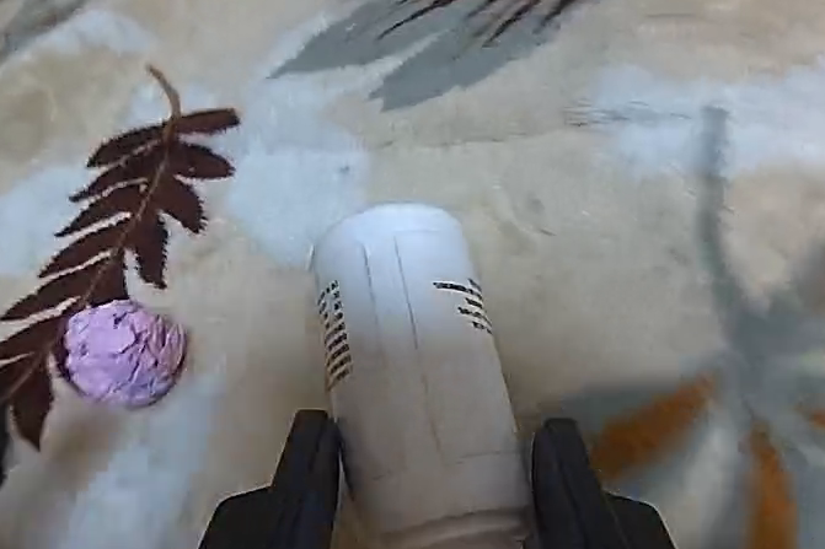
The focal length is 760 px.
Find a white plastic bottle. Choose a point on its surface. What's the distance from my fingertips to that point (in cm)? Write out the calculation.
Where the fingertips would meet: at (435, 448), depth ≈ 12.9 cm
White plastic bottle: at (432, 448), depth ≈ 11.2 cm
Forward = object depth − fingertip depth = 11.2 − 12.9 = -1.7 cm
Right of the fingertips ≈ -0.1 cm
Down from the fingertips ≈ -0.5 cm
Total distance = √(forward² + right² + down²) = √((-1.7)² + (-0.1)² + (-0.5)²) = 1.8 cm
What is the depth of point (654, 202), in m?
0.165
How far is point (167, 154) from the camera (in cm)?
23.2
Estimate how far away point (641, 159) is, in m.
0.173
